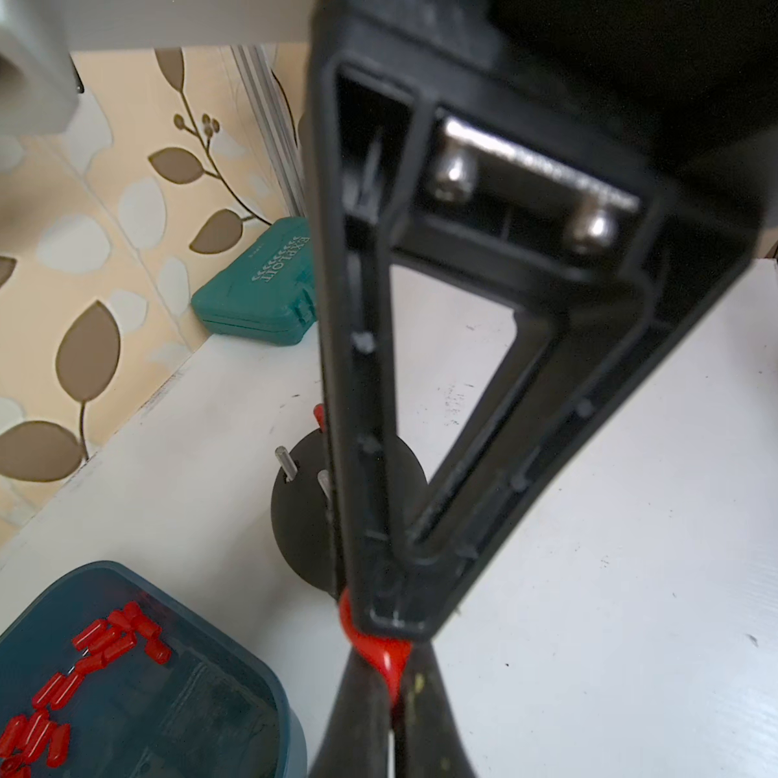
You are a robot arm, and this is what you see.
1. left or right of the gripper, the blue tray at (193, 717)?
left
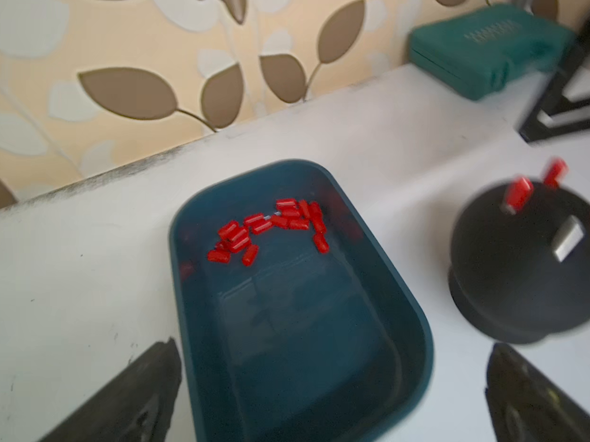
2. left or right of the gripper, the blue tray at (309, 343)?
left
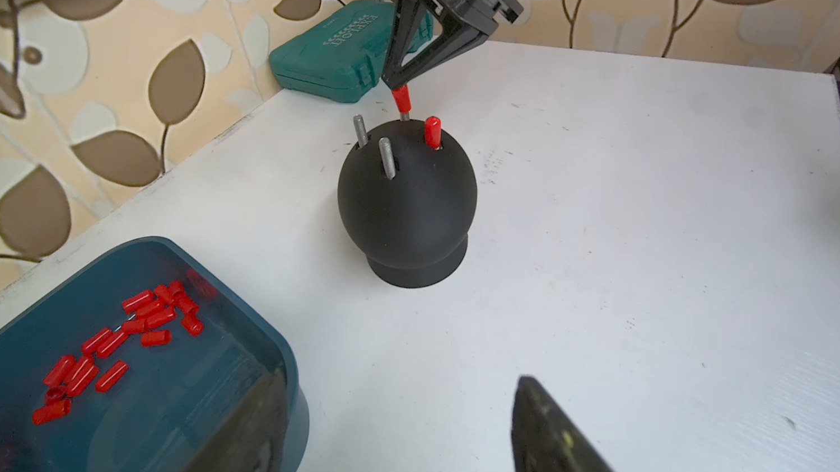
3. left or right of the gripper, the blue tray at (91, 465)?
left
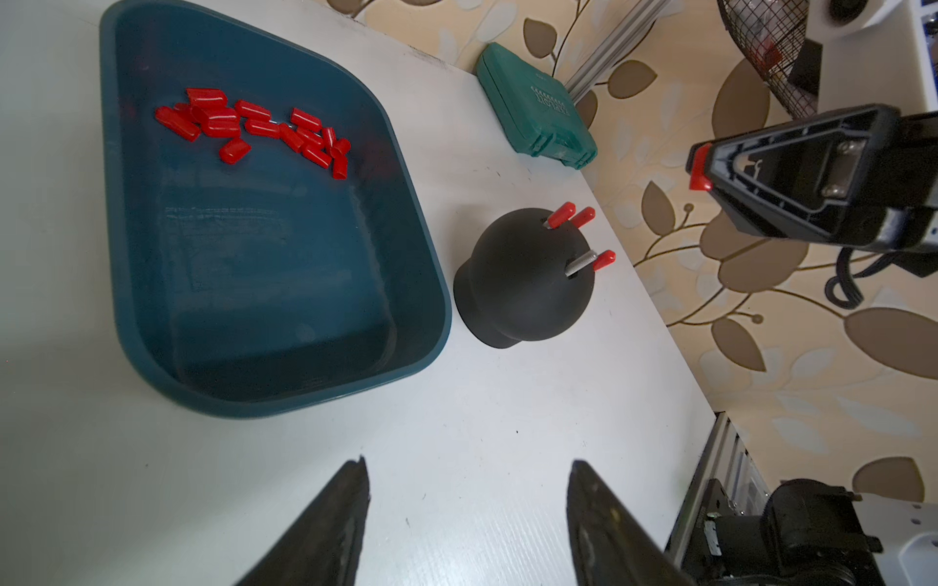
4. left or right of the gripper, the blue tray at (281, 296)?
left
